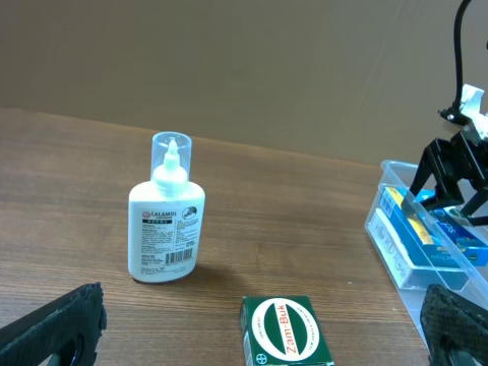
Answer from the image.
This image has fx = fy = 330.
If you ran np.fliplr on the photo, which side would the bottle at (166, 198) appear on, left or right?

right

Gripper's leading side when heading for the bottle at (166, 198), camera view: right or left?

left

